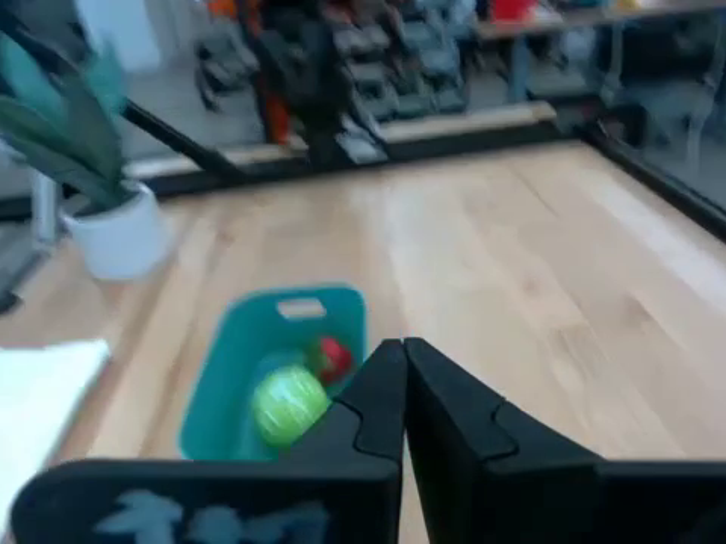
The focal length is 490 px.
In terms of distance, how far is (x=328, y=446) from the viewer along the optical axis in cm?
6.0

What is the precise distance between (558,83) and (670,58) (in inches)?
36.16

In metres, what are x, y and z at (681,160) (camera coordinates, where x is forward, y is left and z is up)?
(2.572, -1.655, 0.578)

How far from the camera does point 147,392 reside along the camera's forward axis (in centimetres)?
37.3

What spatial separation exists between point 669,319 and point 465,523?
0.38 metres

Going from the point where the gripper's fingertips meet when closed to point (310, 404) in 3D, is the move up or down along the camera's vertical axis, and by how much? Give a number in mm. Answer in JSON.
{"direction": "down", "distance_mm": 62}

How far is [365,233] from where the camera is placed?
1.789 feet

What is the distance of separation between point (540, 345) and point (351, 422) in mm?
331

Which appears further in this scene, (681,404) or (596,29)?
(596,29)

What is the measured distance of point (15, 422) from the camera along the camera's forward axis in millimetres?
352

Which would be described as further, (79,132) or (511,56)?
(511,56)

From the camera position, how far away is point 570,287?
1.382 feet

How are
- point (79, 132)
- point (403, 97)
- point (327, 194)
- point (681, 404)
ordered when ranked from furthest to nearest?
point (403, 97) → point (327, 194) → point (79, 132) → point (681, 404)

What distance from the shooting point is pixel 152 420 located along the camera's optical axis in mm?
349

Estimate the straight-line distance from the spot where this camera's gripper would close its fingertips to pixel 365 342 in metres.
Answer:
0.23

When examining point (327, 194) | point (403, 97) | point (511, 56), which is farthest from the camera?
point (511, 56)

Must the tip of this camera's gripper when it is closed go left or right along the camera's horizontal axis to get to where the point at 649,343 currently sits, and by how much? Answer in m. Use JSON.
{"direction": "right", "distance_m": 0.199}

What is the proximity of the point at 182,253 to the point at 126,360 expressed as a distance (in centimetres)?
17.7

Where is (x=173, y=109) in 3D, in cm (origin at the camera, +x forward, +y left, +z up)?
(396.6, 154.9, 132.5)

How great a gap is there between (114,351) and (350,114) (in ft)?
1.49

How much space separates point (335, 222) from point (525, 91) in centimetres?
248.8

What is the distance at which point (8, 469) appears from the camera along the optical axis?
0.32 metres

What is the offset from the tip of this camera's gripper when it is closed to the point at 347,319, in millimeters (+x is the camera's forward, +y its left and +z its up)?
(254, 20, -16)

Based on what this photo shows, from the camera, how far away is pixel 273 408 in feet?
0.97

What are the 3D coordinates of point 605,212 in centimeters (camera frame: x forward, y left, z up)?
(52.1, -25.6, 6.3)

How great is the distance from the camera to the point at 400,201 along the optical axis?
1.988ft

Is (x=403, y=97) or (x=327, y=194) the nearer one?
(x=327, y=194)
